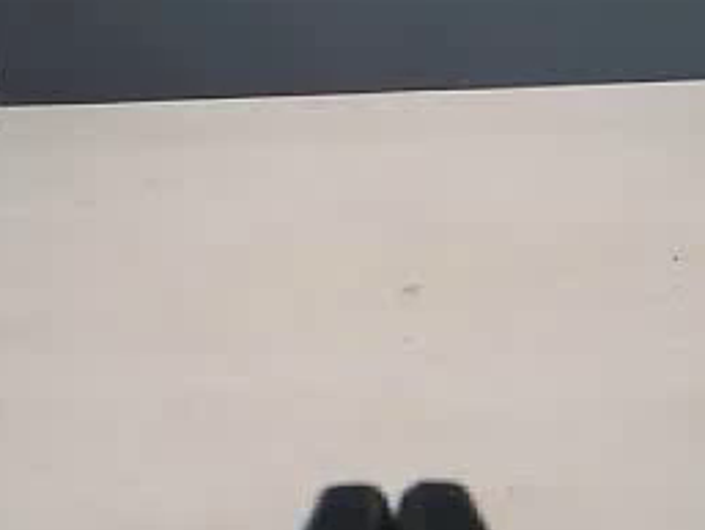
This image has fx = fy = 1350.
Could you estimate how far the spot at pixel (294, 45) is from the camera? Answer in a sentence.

In camera coordinates, the spot at pixel (294, 45) has a depth of 39.4 in.

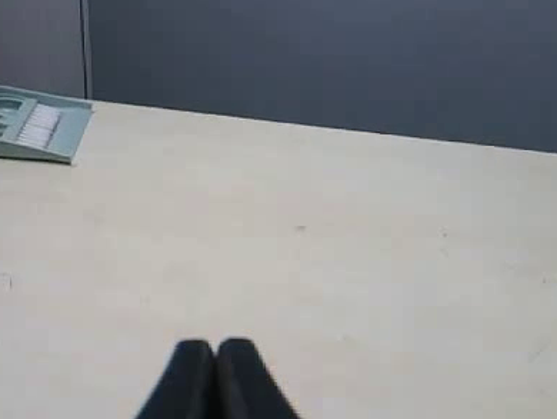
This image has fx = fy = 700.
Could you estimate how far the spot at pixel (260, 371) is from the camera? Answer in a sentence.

In camera coordinates, the spot at pixel (260, 371) has a depth of 4.1 in.

